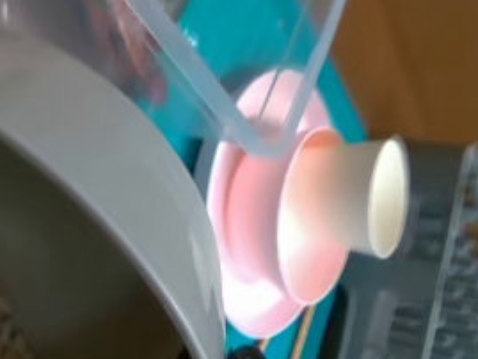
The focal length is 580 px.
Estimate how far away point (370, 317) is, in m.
0.494
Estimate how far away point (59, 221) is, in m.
0.122
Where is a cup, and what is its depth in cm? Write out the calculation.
Location: (349, 180)
Edges: (338, 243), (355, 145)
Size in pixels = √((355 - 338)² + (243 - 145)²) = 99 px
True size ≈ 6.3 cm
Distance = focal length · true size / size in pixels = 580 · 6.3 / 99 = 36.9 cm
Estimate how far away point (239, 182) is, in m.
0.369
